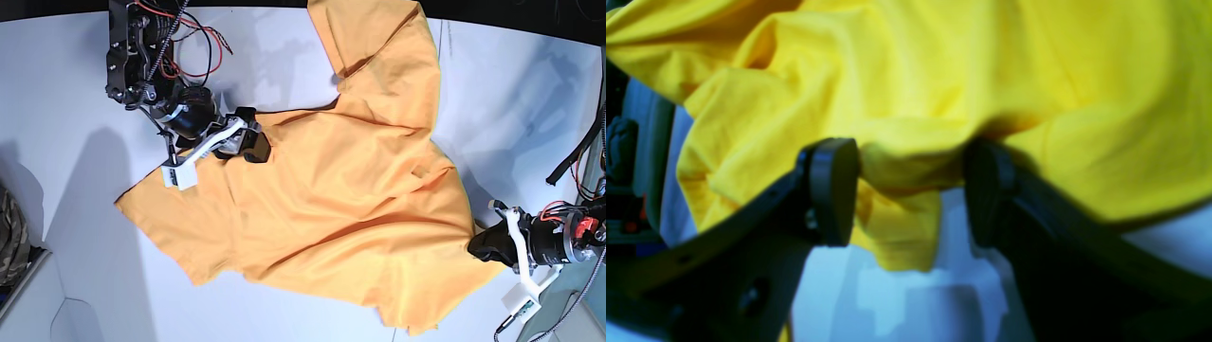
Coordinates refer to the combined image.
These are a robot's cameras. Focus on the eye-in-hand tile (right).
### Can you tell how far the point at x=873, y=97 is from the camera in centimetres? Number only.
13.3

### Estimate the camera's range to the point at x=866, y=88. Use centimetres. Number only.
13.4

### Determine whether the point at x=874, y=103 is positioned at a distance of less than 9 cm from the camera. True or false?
false

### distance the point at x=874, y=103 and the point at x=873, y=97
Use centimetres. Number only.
0.3

